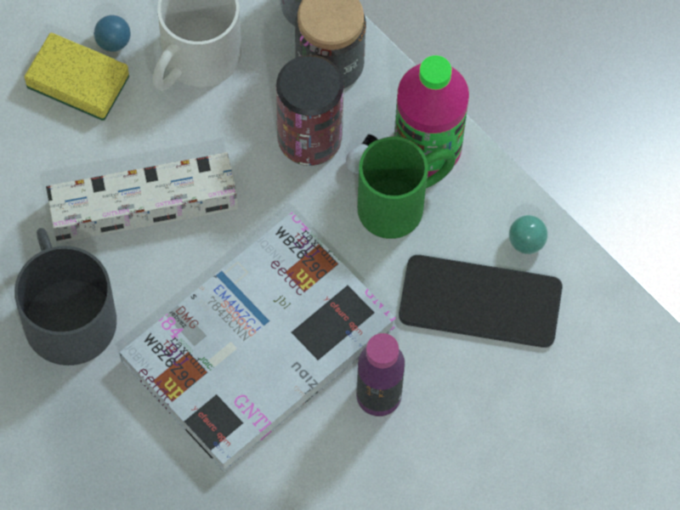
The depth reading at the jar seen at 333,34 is two hundred forty-one centimetres.
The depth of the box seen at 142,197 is two hundred forty-one centimetres.
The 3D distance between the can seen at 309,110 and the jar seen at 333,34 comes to ten centimetres.
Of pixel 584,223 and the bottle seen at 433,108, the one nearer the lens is the bottle seen at 433,108.
